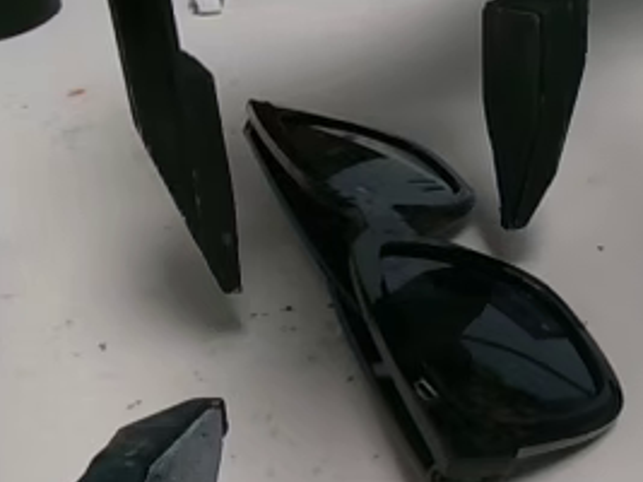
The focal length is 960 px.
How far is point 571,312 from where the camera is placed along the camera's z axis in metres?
0.197

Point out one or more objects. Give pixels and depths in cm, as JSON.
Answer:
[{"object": "sunglasses", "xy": [434, 312], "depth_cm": 18.7}]

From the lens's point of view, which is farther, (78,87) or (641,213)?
(78,87)

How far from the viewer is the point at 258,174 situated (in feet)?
0.907

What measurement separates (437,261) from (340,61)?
150mm

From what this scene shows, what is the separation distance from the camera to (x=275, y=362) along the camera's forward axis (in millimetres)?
208

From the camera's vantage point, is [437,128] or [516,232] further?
[437,128]

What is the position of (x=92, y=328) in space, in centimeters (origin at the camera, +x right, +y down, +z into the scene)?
(-5.4, 2.1, 22.7)

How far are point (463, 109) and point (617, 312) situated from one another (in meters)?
0.107

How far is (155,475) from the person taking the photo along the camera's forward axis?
0.323 ft

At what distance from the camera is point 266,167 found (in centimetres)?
25.2

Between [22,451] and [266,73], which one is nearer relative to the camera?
[22,451]

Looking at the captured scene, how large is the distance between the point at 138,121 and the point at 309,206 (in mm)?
46

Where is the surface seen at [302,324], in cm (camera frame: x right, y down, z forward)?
(-0.4, 1.9, 21.7)

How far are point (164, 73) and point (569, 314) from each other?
96 millimetres

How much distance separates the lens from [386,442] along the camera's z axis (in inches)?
7.21

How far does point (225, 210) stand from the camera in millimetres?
209

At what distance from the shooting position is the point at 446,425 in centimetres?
16.1
